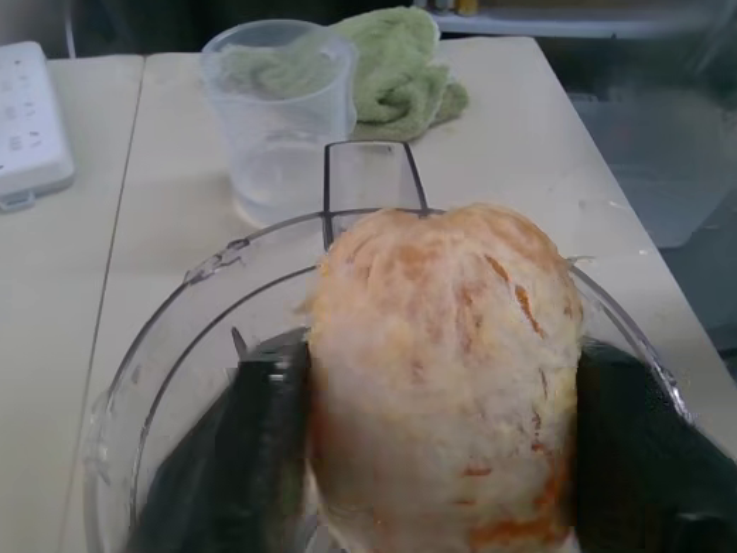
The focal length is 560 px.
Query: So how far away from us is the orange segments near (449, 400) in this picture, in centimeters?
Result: 7.1 cm
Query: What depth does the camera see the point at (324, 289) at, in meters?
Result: 0.085 m
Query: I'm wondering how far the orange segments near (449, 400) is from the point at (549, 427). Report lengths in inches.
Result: 0.6 in
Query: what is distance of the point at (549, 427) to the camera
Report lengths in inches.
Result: 2.9 in
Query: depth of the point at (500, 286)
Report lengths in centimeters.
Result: 7.6 cm
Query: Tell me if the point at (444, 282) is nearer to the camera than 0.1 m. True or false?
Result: true
